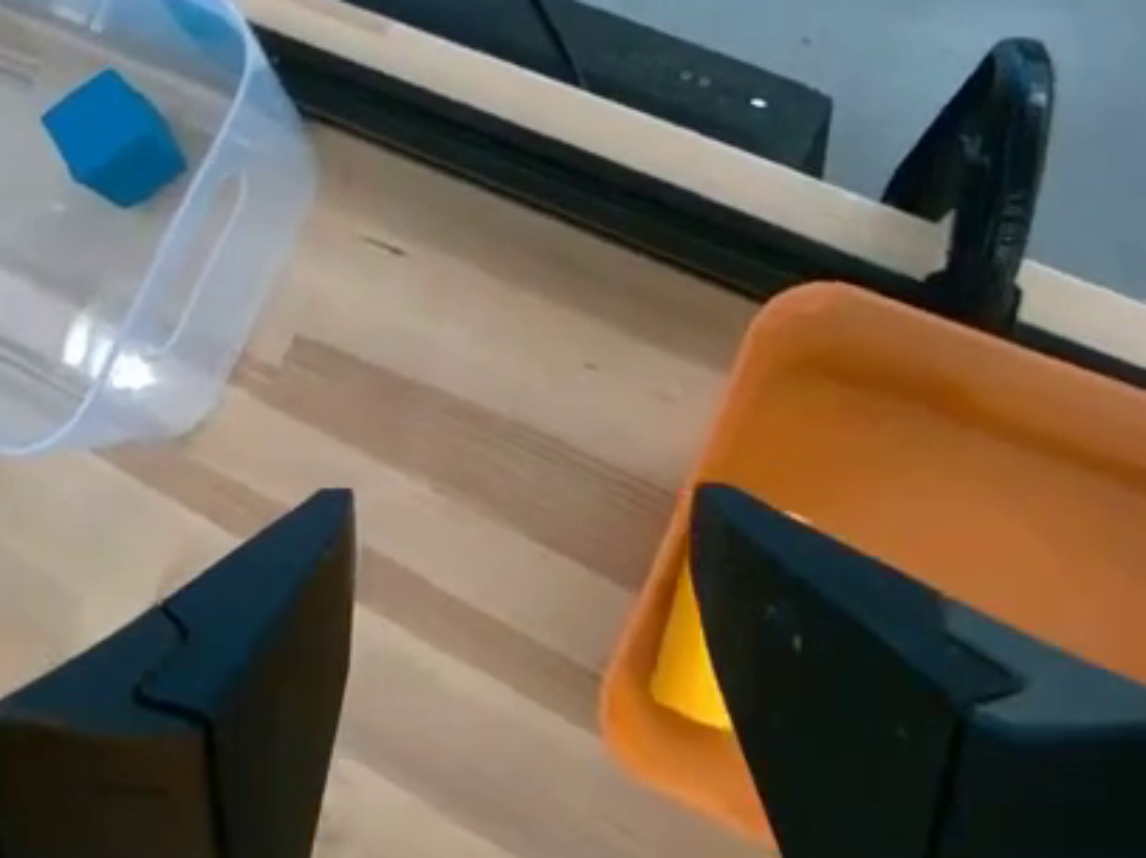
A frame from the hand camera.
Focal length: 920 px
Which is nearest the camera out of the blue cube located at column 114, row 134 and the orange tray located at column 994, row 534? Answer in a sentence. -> Looking at the blue cube located at column 114, row 134 and the orange tray located at column 994, row 534, the camera sits closer to the orange tray.
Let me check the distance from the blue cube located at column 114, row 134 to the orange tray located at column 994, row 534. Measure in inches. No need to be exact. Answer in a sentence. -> As the crow flies, the blue cube located at column 114, row 134 to the orange tray located at column 994, row 534 is 12 inches.
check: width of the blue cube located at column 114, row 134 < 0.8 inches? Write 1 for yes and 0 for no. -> 0
